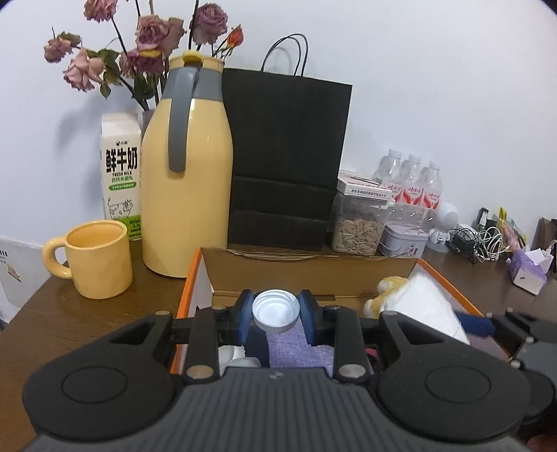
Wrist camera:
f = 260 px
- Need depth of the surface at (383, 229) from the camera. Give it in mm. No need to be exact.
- 497 millimetres
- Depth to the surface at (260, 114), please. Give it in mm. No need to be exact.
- 424 millimetres
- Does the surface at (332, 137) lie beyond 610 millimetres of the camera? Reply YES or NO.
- NO
